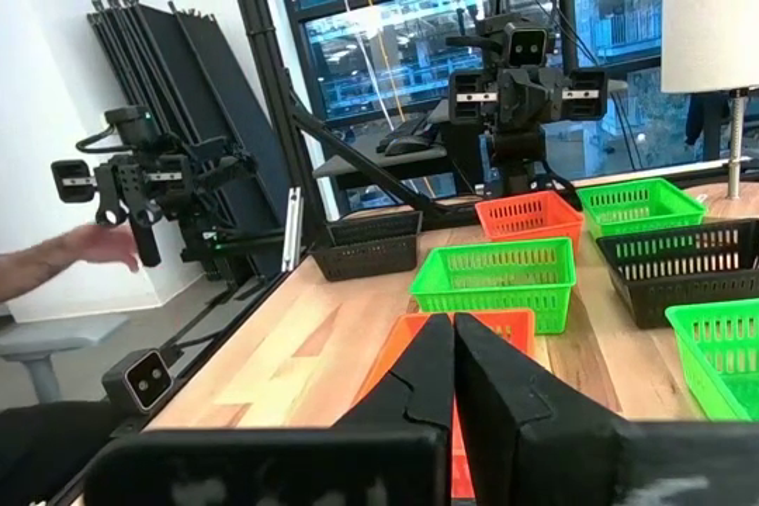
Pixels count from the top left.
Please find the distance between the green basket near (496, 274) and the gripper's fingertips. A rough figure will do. Around 41 cm, I'd say.
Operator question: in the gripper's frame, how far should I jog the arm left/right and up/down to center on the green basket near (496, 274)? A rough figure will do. You'd move 8 cm right and 15 cm down.
